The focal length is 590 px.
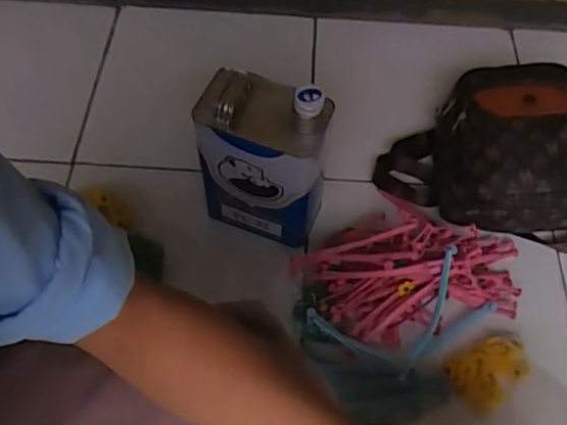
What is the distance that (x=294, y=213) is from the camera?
2.704 feet

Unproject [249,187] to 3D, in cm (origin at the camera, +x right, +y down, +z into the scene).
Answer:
(-4.6, -3.4, 80.7)

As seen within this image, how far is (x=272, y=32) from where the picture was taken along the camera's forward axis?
3.754 ft

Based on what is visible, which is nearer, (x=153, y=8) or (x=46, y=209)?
(x=46, y=209)

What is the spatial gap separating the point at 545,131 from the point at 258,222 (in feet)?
1.418

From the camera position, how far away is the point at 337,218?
37.96 inches

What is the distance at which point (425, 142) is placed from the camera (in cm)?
96.5

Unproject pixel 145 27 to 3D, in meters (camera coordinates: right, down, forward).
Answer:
(-0.271, -0.365, 1.161)

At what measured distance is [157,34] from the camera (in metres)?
1.170

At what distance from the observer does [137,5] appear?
1.134 meters

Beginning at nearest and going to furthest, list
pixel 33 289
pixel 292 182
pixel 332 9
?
pixel 33 289, pixel 292 182, pixel 332 9

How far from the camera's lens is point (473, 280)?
827 millimetres

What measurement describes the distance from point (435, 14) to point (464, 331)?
2.020 ft

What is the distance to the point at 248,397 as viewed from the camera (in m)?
0.339

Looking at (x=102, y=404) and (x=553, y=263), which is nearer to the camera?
(x=102, y=404)

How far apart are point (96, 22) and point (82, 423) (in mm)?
935

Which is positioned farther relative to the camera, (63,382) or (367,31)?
(367,31)

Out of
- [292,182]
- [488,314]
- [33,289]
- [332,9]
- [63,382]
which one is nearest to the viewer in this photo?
[33,289]

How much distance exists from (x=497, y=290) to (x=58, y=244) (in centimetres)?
67.7

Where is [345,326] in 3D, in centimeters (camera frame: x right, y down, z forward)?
(8.9, 16.2, 83.2)

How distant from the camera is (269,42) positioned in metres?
1.154

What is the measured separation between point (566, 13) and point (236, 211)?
0.746 m

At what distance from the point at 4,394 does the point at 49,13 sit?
0.932 metres
